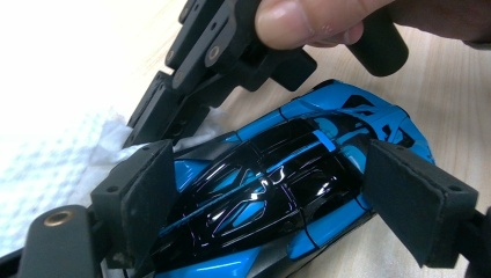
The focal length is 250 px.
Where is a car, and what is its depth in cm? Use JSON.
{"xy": [270, 202], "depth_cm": 9.2}
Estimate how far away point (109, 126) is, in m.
0.108
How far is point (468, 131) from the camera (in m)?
0.147
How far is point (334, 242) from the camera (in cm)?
9.8
